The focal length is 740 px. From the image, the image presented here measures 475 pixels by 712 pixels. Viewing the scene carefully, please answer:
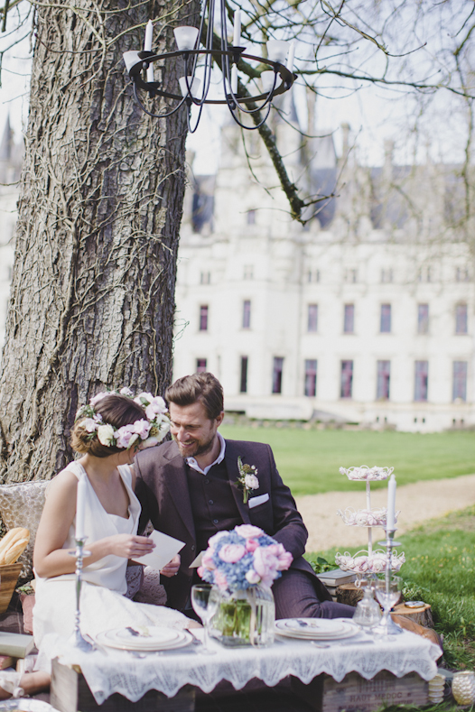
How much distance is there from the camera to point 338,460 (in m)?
16.4

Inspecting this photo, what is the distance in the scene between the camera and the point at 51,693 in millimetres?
2567

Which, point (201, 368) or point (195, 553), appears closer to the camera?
point (195, 553)

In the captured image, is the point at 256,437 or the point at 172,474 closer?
the point at 172,474

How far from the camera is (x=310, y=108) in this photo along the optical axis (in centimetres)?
634

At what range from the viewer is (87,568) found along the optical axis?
2923mm

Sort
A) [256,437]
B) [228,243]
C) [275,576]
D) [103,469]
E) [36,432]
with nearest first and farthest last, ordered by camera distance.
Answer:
1. [275,576]
2. [103,469]
3. [36,432]
4. [256,437]
5. [228,243]

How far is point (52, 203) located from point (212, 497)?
1.91 m

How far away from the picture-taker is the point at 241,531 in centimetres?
250

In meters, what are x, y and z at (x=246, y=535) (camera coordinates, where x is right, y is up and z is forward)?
(0.03, -0.60, 2.49)

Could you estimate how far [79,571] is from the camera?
2474 millimetres

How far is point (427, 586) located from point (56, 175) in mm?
3684

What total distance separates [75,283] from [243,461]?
1404 millimetres

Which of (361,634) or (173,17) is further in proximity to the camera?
(173,17)

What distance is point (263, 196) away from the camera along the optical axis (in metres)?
35.1

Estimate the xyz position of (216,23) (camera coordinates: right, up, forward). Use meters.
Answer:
(-0.16, 2.57, 5.66)

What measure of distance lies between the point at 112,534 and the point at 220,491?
0.61 m

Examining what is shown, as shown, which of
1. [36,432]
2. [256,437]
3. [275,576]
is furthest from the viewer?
[256,437]

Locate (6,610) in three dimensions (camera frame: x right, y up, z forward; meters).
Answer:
(-1.10, -1.21, 3.51)

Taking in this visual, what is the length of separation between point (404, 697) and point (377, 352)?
1390 inches

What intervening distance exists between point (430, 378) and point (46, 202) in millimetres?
33896

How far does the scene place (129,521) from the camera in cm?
312

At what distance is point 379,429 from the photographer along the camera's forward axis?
3189cm
